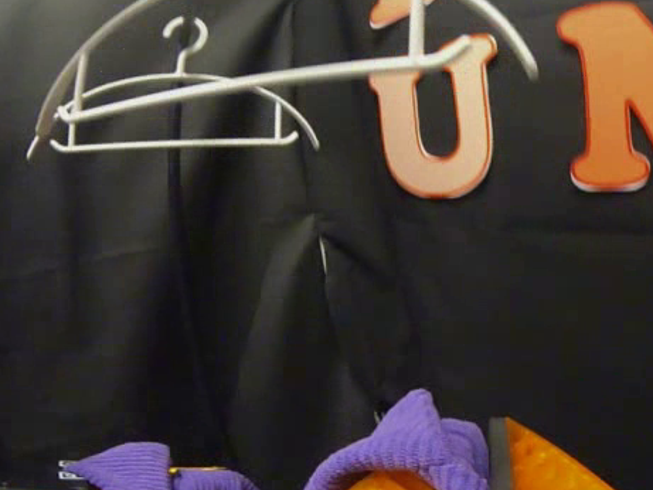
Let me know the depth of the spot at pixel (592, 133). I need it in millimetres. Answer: 563 mm
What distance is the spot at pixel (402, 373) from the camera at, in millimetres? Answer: 1019 mm
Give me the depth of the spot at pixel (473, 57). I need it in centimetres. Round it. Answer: 72 cm
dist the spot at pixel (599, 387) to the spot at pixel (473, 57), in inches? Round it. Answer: 27 in
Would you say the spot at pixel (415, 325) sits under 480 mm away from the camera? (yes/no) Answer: no
